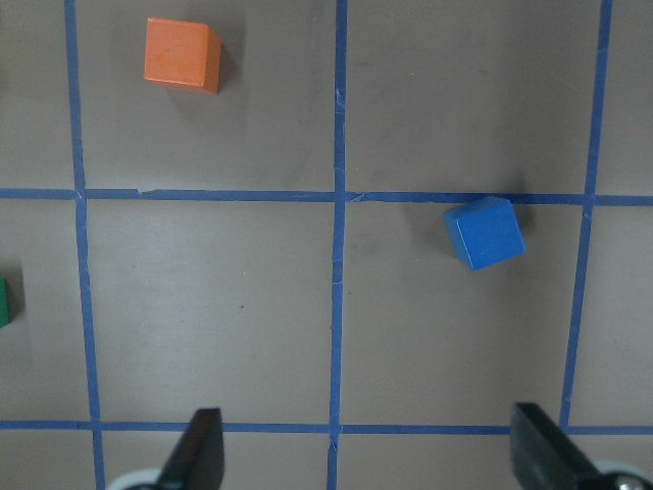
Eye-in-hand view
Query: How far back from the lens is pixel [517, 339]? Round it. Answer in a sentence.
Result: I'd say 47 cm.
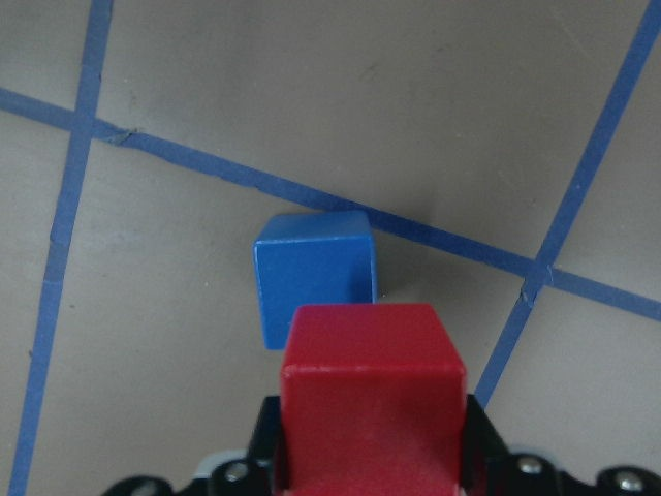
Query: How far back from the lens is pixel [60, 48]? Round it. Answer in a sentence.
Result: I'd say 22 cm.
